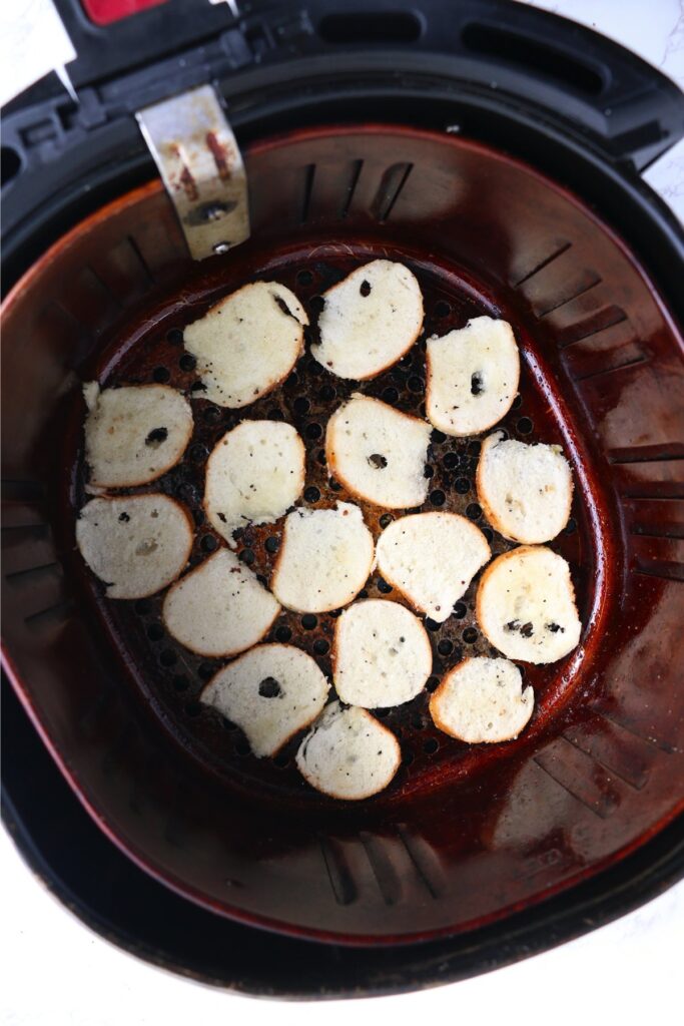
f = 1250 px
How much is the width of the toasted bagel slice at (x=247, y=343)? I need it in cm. Approximately 3.5 centimetres.
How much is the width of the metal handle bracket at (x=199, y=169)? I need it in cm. Approximately 2.3 centimetres.
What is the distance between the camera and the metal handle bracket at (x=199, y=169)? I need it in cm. The depth is 35.2 centimetres.
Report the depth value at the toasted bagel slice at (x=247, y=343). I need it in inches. Somewhere near 16.9 inches.
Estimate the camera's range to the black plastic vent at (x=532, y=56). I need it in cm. The black plastic vent at (x=532, y=56) sits about 36.7 centimetres away.
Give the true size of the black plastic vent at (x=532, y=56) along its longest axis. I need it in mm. It's 44 millimetres long.
